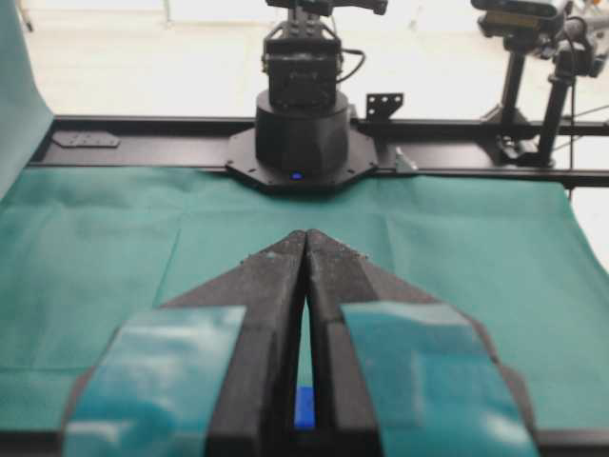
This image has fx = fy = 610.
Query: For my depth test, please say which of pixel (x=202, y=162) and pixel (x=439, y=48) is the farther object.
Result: pixel (x=439, y=48)
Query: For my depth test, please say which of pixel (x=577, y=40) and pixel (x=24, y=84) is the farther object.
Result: pixel (x=24, y=84)
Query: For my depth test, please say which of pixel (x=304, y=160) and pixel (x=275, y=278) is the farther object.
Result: pixel (x=304, y=160)
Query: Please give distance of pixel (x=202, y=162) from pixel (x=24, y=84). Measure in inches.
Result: 11.2
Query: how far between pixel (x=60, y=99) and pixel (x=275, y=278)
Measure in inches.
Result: 111.6
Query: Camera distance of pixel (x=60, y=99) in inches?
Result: 105.2
